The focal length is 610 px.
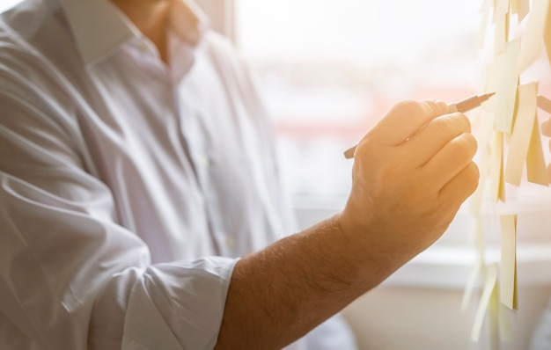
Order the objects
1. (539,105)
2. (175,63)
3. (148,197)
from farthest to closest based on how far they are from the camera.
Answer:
1. (175,63)
2. (148,197)
3. (539,105)

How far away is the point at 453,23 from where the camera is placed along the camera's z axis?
4.64 feet

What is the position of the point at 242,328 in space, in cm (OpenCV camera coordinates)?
(-4, 17, 70)

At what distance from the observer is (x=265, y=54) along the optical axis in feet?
5.27

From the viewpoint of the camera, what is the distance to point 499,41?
2.00 ft

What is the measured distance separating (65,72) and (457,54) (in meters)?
0.91

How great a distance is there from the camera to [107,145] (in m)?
0.90

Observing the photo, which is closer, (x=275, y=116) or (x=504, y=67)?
(x=504, y=67)

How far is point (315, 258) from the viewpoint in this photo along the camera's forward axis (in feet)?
2.20

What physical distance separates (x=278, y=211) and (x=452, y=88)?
1.80ft

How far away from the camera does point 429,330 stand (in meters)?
1.35

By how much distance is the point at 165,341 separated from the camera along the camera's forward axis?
0.69m

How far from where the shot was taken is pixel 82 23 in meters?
0.96

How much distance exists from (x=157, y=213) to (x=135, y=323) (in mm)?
268

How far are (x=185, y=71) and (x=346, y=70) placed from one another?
556mm

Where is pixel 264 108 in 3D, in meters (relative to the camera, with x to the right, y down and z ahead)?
(-0.02, -0.14, 1.29)

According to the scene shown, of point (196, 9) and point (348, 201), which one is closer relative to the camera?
point (348, 201)

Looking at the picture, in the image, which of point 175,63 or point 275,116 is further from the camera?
point 275,116

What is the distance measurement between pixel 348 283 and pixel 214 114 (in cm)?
59

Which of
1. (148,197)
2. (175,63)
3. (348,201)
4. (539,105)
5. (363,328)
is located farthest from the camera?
(363,328)

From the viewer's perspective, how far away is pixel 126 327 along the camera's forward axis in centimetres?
69

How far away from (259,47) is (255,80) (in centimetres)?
32

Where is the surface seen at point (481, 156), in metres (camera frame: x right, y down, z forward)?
(0.24, -0.02, 0.70)
